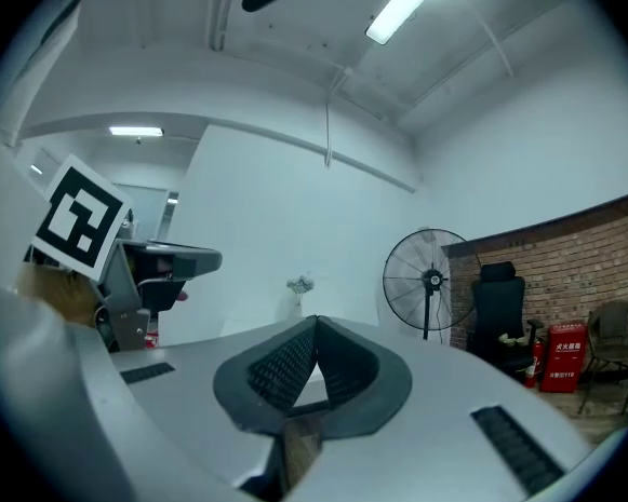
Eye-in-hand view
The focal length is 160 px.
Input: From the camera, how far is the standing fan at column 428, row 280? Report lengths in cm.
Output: 108 cm
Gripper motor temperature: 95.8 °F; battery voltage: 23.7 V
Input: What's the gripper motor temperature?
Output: The gripper motor temperature is 95.8 °F.
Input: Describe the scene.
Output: A wide-angle view looks over a gripper's dark jaws into a white-walled room with a high ceiling and bright lights. A large standing fan, a black office chair and a red box are on the right by a brick wall. On the left, a black-and-white square marker is in front of part of another device.
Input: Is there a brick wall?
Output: Yes, on the right.
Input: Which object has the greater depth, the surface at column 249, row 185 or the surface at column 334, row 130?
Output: The surface at column 334, row 130
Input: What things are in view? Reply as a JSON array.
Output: ["gripper jaws", "black-and-white square marker", "standing fan", "black office chair", "red box", "fire extinguisher", "brown chair", "flowers", "brick wall", "ceiling lights"]
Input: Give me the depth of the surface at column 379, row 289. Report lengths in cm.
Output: 136 cm
